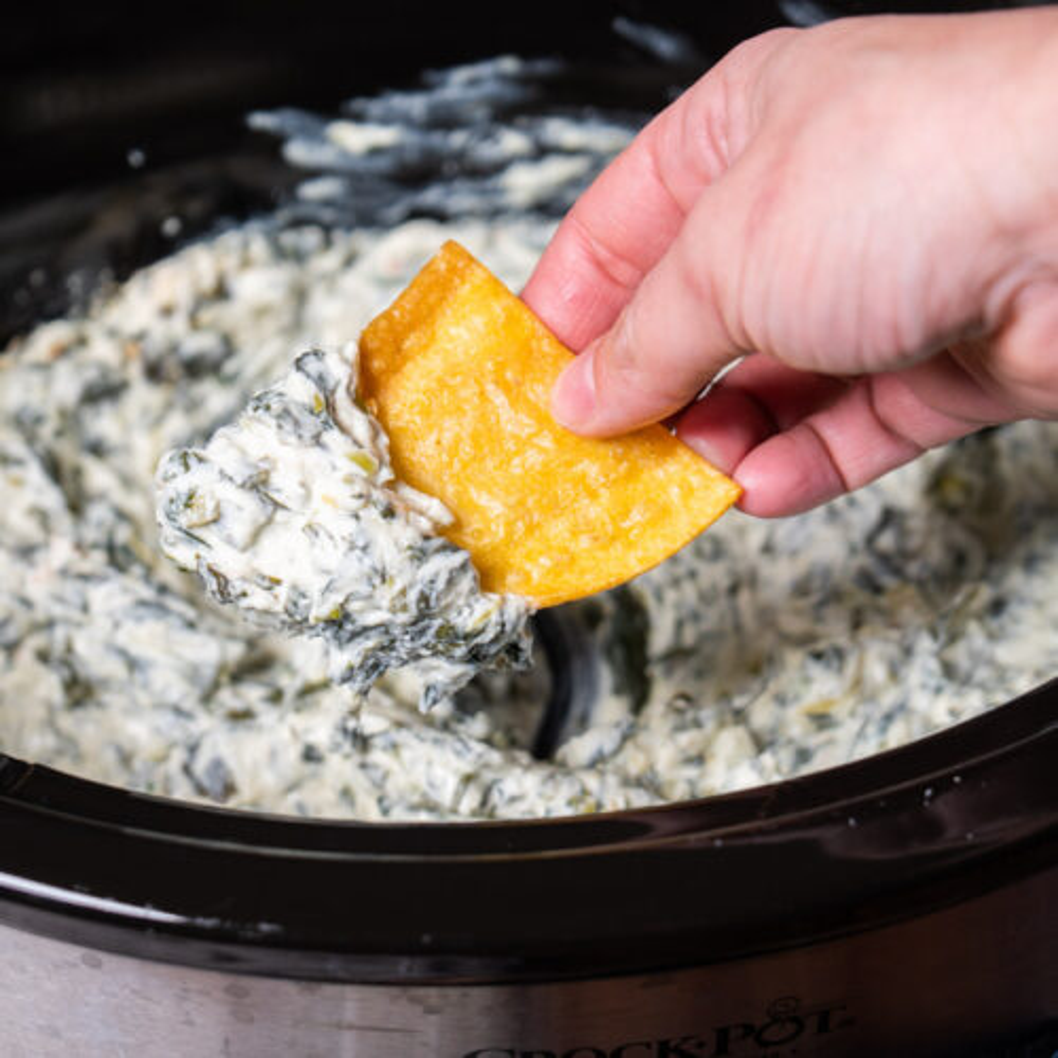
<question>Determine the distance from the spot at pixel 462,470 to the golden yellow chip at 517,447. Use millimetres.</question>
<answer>Best guess: 9 millimetres.</answer>
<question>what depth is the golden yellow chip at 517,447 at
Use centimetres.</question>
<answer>It's about 32.8 centimetres away.</answer>
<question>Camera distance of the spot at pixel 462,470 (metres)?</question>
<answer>Roughly 0.327 metres.</answer>
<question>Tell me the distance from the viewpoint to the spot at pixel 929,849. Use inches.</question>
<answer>Close to 10.4 inches.</answer>
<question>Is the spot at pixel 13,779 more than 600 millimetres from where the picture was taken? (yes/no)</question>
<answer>No</answer>
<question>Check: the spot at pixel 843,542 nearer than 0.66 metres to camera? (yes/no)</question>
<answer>Yes</answer>
